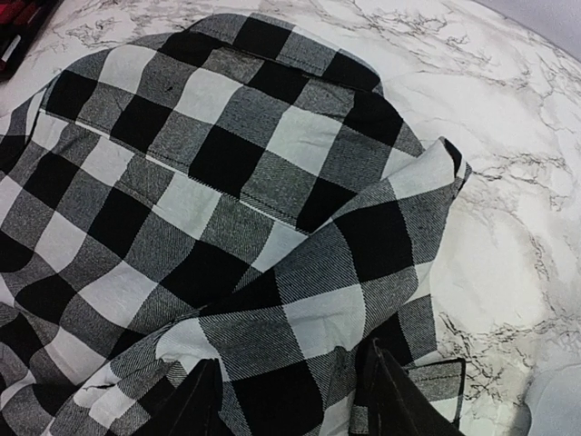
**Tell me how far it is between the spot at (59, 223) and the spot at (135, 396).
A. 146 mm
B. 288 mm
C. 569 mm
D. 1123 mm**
A.

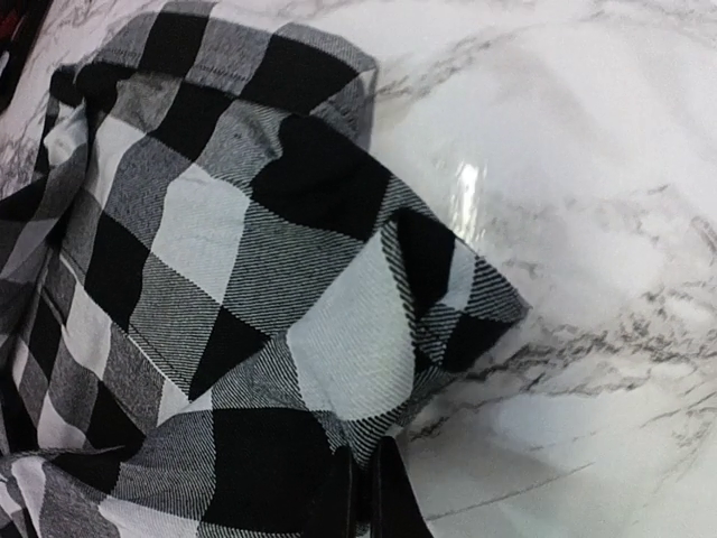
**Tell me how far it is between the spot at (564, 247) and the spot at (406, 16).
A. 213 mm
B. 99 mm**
B.

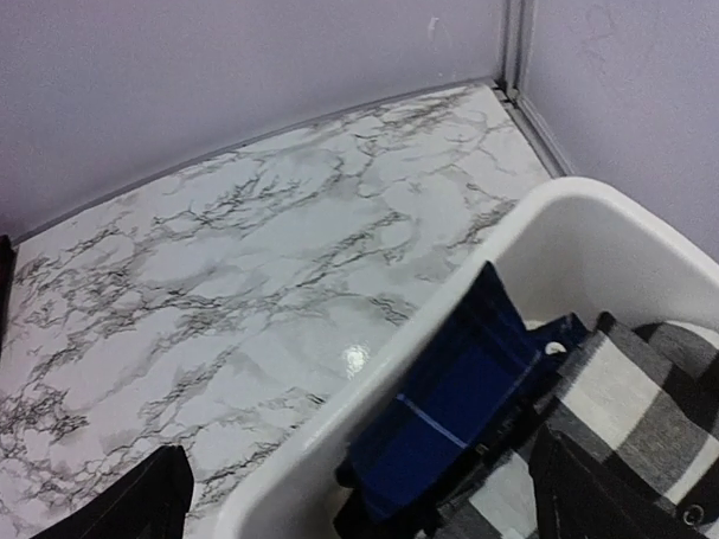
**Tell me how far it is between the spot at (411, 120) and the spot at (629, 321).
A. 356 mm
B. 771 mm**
A.

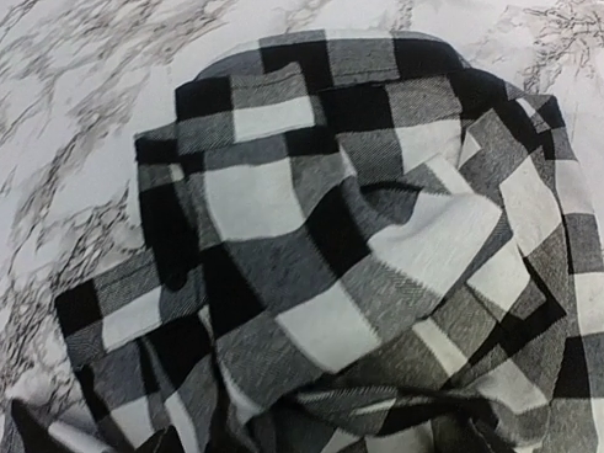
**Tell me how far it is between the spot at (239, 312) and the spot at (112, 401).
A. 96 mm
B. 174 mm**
A.

